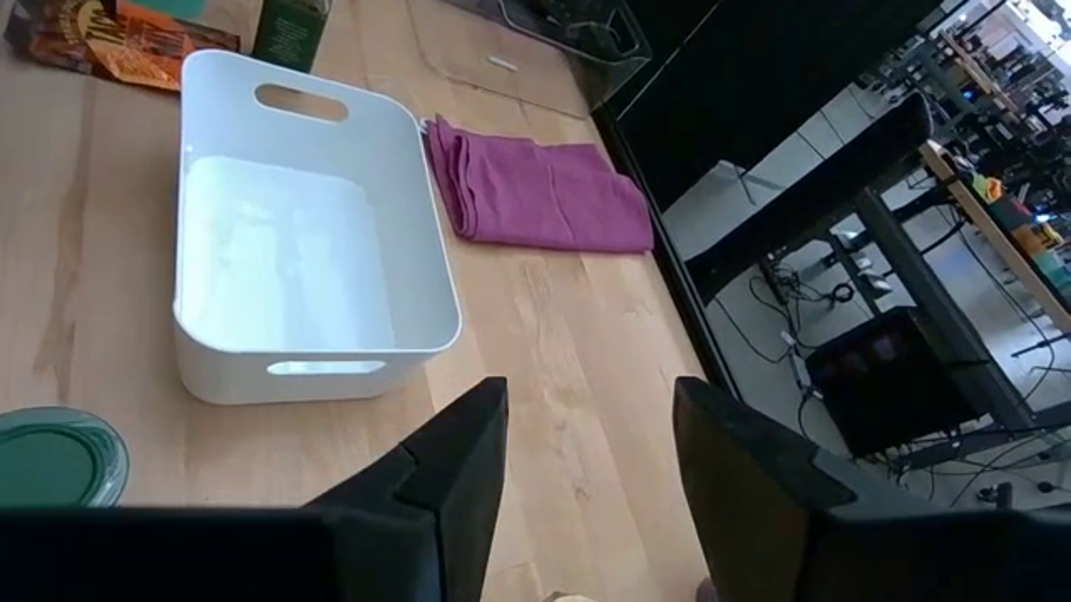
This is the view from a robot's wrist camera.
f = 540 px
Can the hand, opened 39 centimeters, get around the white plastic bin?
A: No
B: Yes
B
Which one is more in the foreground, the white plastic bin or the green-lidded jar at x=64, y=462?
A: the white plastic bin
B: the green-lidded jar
B
